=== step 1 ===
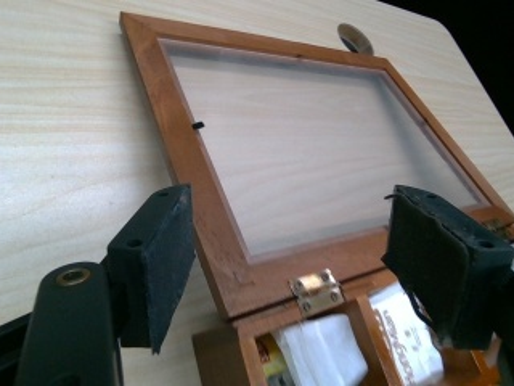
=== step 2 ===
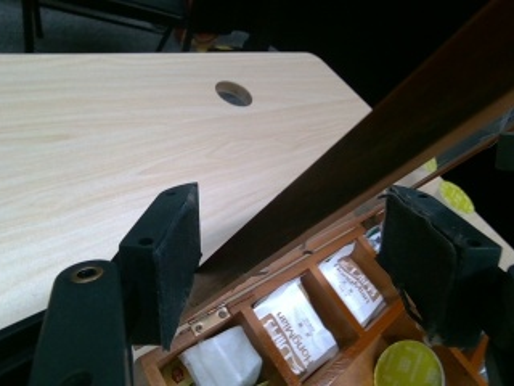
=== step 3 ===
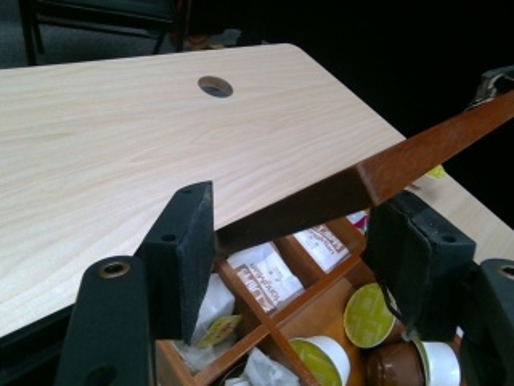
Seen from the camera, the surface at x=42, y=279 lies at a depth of 0.255 m.
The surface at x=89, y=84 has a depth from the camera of 0.406 m.
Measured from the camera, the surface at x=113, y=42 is 1.552 m away.
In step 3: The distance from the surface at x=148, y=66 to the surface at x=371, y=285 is 0.385 m.
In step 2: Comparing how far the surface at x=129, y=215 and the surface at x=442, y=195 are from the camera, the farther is the surface at x=442, y=195.
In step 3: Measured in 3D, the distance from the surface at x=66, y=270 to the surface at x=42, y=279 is 0.016 m.
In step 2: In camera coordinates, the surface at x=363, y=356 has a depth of 0.273 m.
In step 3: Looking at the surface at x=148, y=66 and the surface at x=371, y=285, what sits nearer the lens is the surface at x=371, y=285.
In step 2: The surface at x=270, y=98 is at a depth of 0.470 m.
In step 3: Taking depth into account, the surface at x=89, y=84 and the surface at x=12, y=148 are 0.126 m apart.
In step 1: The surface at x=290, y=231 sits 0.222 m from the camera.
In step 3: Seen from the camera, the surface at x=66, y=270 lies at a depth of 0.264 m.
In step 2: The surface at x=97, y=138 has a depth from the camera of 0.311 m.
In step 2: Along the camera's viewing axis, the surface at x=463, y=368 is 0.245 m out.
